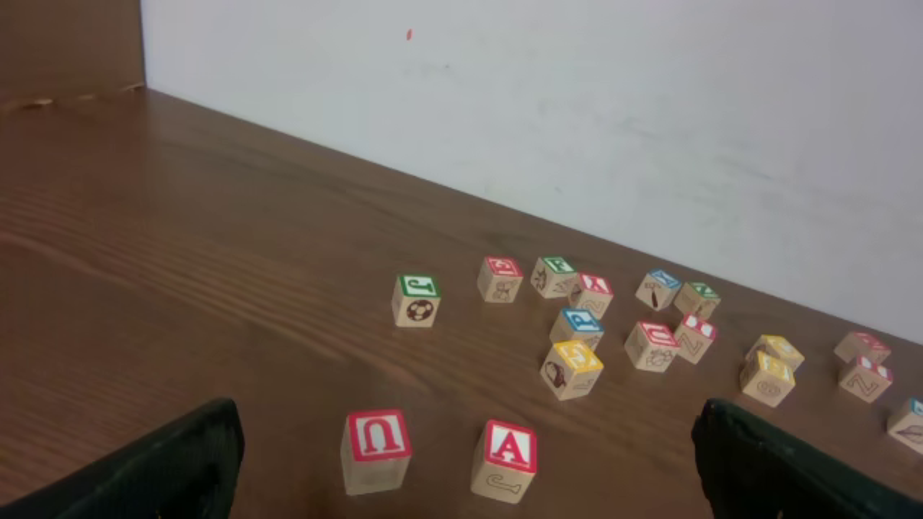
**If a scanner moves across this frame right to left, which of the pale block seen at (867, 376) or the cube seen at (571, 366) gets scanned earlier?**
the pale block

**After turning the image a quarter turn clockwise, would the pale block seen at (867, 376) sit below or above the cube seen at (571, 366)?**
below

